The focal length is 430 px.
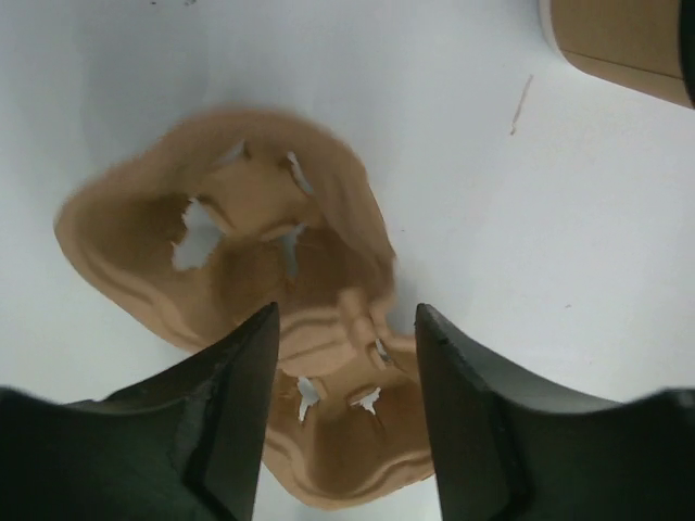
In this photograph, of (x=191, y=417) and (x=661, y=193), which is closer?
(x=191, y=417)

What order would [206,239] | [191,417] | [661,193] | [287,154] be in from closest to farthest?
[191,417] < [287,154] < [206,239] < [661,193]

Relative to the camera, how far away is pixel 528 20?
169 mm

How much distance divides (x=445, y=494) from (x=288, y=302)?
88 mm

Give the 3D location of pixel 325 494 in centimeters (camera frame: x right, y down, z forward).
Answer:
(-1.3, 11.2, 20.6)

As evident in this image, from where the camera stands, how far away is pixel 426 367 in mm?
140

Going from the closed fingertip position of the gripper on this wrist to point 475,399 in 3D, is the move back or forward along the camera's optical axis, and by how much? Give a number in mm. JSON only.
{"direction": "back", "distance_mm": 61}

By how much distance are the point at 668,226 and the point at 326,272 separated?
0.192m

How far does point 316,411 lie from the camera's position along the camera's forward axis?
0.229 m

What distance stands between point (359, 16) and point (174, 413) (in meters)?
0.152

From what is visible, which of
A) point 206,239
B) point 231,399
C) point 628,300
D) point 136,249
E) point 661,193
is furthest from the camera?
point 628,300

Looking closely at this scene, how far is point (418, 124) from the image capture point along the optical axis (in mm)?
182

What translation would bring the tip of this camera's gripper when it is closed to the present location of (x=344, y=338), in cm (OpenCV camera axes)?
(-0.1, 1.1, 1.7)

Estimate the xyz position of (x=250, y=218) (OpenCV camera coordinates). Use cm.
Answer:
(-4.2, -1.9, 17.7)

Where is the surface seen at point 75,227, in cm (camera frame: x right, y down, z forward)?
(-8.0, -1.1, 12.3)

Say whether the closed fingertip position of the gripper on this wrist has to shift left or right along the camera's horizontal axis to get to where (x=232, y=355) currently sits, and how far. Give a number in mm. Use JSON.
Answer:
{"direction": "left", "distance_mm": 26}

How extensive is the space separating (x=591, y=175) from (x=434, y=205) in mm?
80

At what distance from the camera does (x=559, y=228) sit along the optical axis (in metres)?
0.218

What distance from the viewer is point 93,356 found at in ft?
0.697

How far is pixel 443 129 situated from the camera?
0.185 meters

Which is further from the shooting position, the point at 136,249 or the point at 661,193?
the point at 661,193

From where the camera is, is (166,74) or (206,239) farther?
(206,239)

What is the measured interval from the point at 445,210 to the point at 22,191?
182 mm

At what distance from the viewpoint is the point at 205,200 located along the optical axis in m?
0.164

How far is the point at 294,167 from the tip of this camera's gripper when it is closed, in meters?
0.062

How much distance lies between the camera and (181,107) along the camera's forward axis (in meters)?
0.164

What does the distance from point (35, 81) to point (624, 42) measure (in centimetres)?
19.5
